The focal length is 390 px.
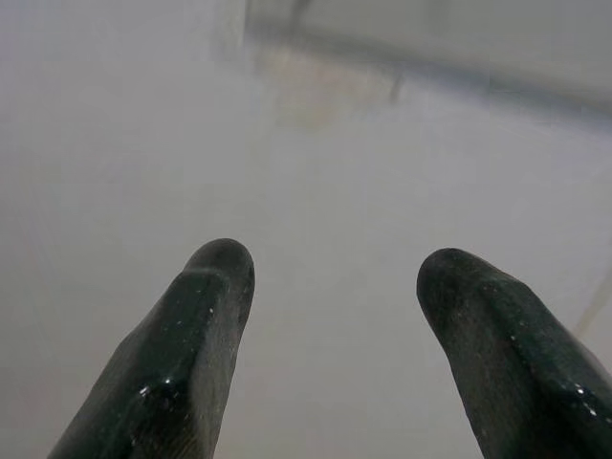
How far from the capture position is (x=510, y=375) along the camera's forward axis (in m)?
0.063

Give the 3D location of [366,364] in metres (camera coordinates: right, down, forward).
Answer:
(0.047, 0.111, 0.316)

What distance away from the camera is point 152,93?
23.8 cm

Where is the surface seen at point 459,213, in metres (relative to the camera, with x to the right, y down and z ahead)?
(0.097, -0.010, 0.249)

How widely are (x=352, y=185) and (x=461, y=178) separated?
67 mm

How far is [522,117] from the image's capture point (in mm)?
217

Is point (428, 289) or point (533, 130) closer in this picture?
point (428, 289)

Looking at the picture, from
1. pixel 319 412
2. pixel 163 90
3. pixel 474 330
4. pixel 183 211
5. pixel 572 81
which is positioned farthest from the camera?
pixel 319 412

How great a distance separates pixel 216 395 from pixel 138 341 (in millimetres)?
19

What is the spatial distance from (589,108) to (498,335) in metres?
0.207

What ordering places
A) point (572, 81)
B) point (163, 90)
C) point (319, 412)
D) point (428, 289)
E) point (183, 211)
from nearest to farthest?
point (428, 289) < point (572, 81) < point (163, 90) < point (183, 211) < point (319, 412)

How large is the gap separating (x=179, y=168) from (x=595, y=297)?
0.298 m

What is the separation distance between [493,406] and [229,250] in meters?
0.064

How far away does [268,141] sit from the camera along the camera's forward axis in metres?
0.244

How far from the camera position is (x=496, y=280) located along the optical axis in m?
0.076

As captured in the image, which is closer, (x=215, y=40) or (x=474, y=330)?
(x=474, y=330)

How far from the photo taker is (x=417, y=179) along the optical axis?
24.3cm

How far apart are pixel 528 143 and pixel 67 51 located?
27.9 cm

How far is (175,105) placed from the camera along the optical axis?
0.240 meters

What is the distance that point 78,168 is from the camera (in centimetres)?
26.8

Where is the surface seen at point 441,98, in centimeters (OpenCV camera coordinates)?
(7.5, -7.4, 21.9)

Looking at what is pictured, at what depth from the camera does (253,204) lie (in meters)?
0.265
